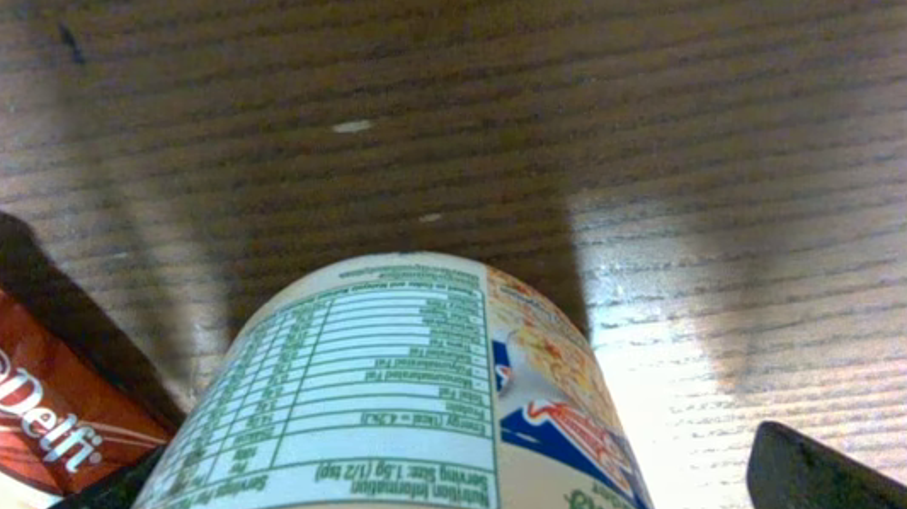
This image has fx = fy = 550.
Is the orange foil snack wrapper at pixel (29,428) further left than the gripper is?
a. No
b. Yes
b
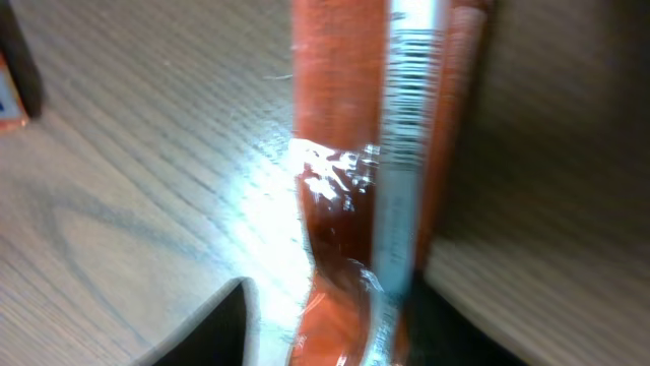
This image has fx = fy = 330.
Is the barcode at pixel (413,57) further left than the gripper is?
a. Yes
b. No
b
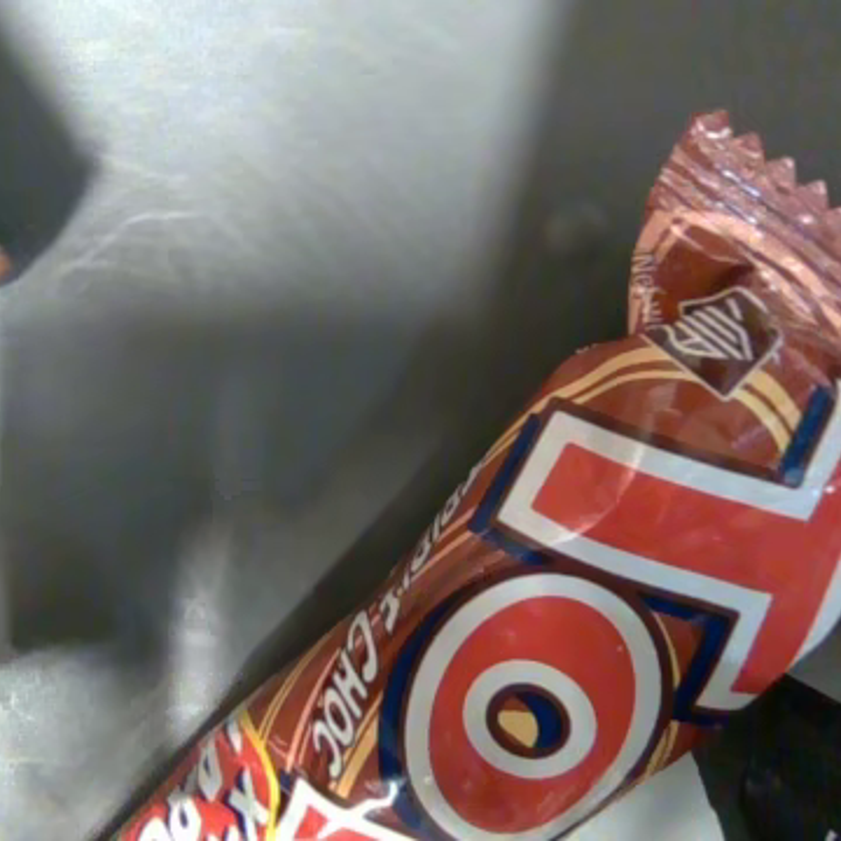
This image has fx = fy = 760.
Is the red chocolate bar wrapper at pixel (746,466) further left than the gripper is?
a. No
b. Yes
a
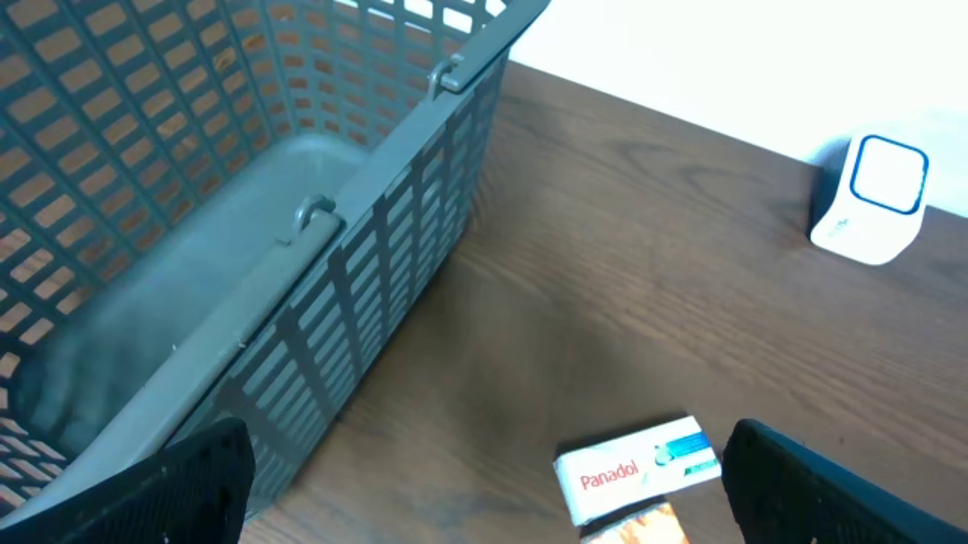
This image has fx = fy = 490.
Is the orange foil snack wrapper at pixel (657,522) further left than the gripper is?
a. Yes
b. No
b
